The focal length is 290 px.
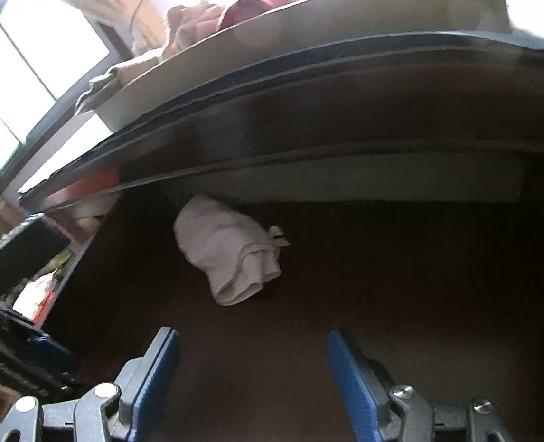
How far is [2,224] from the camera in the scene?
1.580m

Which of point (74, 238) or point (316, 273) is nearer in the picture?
point (316, 273)

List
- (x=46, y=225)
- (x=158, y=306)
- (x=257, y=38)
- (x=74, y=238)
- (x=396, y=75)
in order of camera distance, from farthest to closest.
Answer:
(x=74, y=238) → (x=158, y=306) → (x=46, y=225) → (x=257, y=38) → (x=396, y=75)

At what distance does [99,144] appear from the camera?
0.693 feet

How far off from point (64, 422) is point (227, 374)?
0.150m

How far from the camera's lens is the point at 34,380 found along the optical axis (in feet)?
0.428

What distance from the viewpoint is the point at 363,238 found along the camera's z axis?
0.746 ft

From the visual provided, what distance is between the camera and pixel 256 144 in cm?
16.5

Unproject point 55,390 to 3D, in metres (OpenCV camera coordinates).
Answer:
(-0.158, 0.119, 0.142)

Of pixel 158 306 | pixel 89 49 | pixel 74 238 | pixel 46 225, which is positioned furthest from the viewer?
pixel 89 49

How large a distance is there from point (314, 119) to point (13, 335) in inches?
10.05

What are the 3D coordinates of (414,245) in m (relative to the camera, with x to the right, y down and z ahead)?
(0.109, 0.016, 0.204)

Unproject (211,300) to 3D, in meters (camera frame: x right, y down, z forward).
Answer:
(-0.053, 0.069, 0.244)

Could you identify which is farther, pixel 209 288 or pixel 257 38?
pixel 209 288

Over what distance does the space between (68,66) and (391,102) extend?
195.2 cm

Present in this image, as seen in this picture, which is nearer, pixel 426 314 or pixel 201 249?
pixel 426 314

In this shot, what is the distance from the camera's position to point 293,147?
0.518 feet

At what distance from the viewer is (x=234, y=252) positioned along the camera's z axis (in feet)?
0.762

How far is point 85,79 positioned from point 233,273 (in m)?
1.751

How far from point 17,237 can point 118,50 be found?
58.59 inches

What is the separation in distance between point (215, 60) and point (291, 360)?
0.649 ft

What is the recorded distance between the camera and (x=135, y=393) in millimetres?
68

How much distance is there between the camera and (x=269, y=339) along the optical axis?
19.7cm
